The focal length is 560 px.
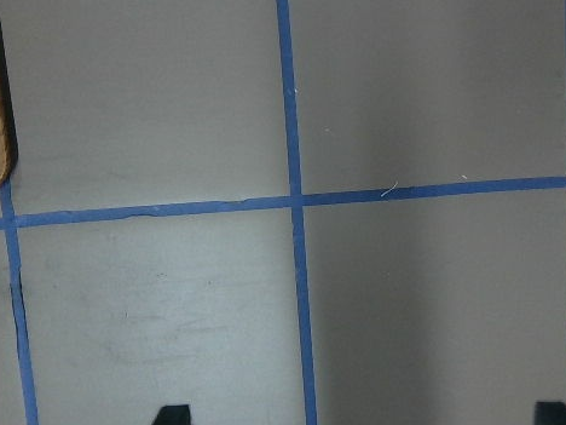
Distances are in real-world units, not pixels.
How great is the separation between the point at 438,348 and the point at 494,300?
0.210ft

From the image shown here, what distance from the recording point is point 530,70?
1.514ft

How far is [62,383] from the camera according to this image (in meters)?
0.498

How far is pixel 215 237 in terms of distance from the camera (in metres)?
0.482

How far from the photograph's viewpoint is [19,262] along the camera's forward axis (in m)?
0.489

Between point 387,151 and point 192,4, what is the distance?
202 millimetres

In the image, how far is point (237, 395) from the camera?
19.48 inches

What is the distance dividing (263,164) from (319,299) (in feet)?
0.416

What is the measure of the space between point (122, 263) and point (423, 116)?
0.934ft

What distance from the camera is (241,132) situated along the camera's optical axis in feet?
1.554

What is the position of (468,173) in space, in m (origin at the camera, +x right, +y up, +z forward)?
(0.159, 0.033, 0.471)

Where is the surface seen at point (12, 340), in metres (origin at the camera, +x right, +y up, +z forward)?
(-0.232, -0.110, 0.495)

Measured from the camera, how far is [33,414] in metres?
0.501

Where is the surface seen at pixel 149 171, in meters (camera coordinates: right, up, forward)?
(-0.112, 0.035, 0.479)

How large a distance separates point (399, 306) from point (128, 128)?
0.276 meters

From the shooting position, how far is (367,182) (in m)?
0.474

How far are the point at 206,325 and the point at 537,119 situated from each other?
1.099ft

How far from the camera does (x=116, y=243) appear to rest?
1.592 feet
